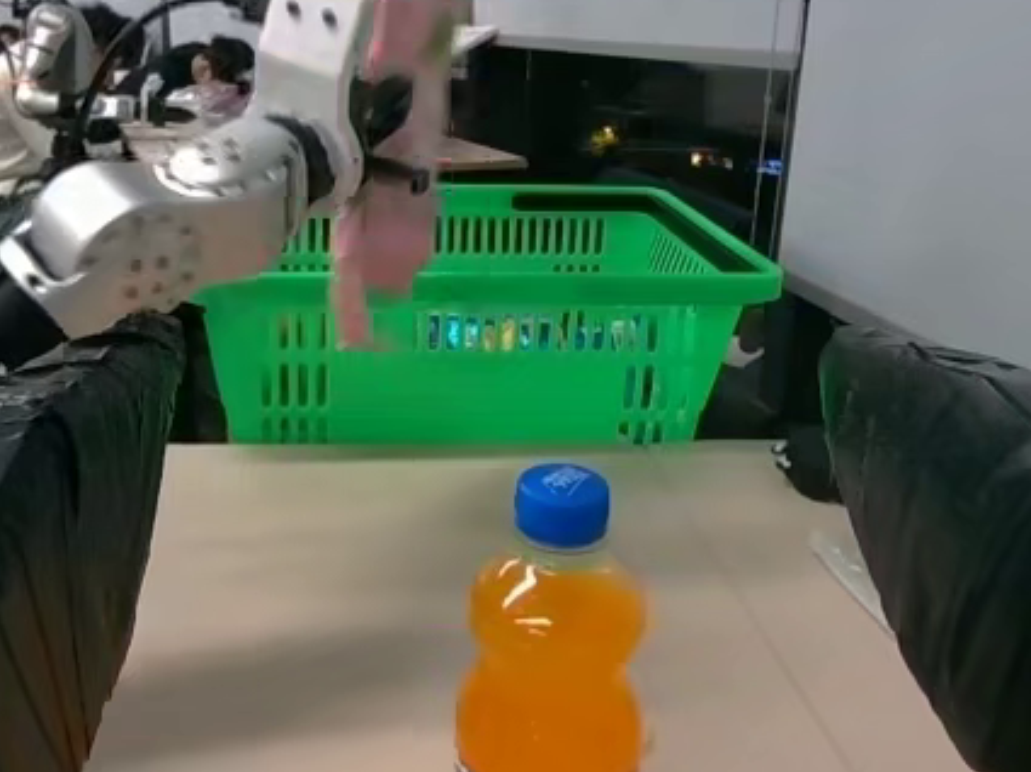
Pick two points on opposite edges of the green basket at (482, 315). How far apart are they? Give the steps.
Actual span ≈ 34.4 cm
Edge pixels: (209, 315), (738, 315)
Span in pixels = 738 − 209 = 529 px
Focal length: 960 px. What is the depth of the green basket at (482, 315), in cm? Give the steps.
Distance from the camera = focal length × actual span / span in pixels = 960 × 34.4 / 529 = 62.4 cm
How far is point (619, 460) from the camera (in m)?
0.617
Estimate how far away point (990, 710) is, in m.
0.072
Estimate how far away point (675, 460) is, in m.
0.614
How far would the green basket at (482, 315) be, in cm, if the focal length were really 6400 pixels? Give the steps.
Distance from the camera = focal length × actual span / span in pixels = 6400 × 34.4 / 529 = 416.2 cm
